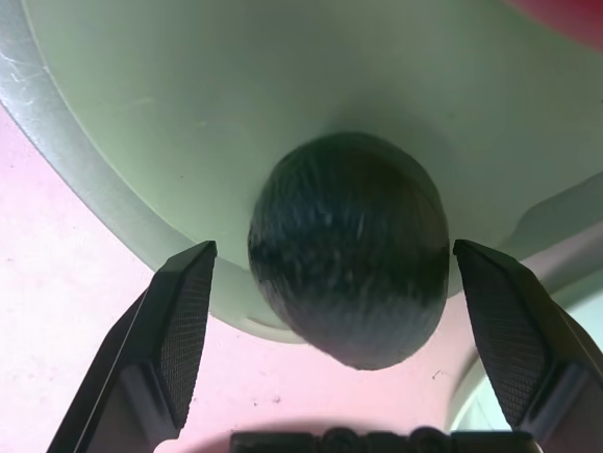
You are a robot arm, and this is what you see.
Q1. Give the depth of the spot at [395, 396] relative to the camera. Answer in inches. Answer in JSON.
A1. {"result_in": 7.8}

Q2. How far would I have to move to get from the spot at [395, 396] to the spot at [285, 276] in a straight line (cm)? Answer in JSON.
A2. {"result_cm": 11.8}

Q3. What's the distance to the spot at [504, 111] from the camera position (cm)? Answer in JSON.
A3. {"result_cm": 13.7}

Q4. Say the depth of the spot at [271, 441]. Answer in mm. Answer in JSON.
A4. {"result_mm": 63}

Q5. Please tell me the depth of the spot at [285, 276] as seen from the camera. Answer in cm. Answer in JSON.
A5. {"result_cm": 11.7}

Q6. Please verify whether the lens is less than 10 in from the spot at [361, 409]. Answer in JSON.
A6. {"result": true}

